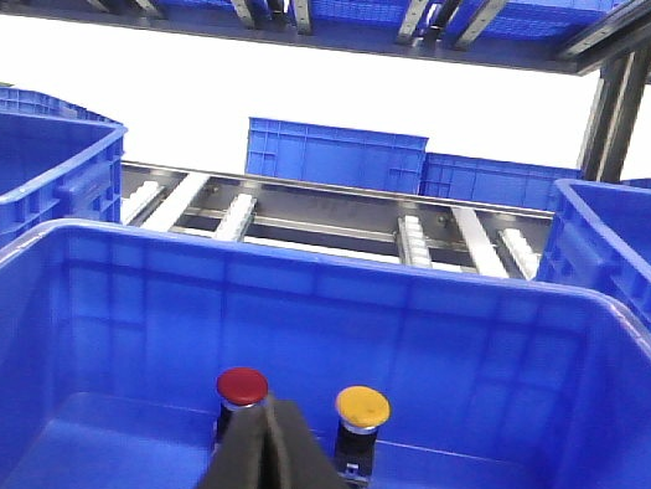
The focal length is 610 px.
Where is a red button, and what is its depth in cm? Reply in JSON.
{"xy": [242, 385], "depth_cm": 43.4}
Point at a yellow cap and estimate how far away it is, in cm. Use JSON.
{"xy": [363, 406], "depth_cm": 42.2}
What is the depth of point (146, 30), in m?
1.520
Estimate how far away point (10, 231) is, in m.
0.512
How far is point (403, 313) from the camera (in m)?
0.445
